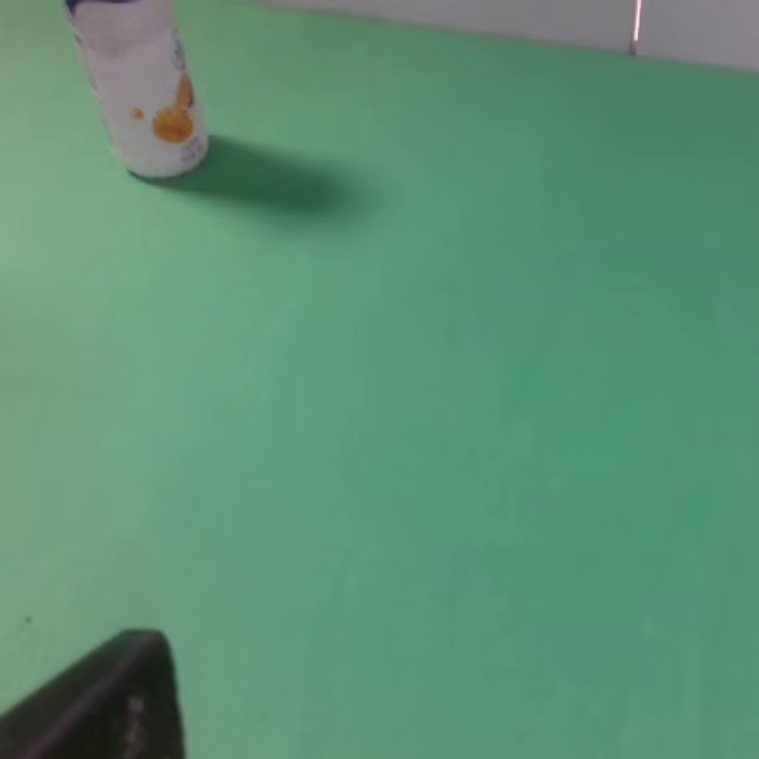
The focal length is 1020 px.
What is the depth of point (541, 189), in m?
0.569
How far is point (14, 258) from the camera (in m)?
0.525
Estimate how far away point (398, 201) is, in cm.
56.0
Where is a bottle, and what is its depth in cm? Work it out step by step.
Pixel: (138, 84)
Edges: (96, 95), (187, 69)
Apparent size = √((187 − 96)² + (95 − 69)²) = 95 px
Real size ≈ 4.6 cm
Depth = focal length × real size ÷ apparent size = 1020 × 4.6 ÷ 95 = 49.4 cm
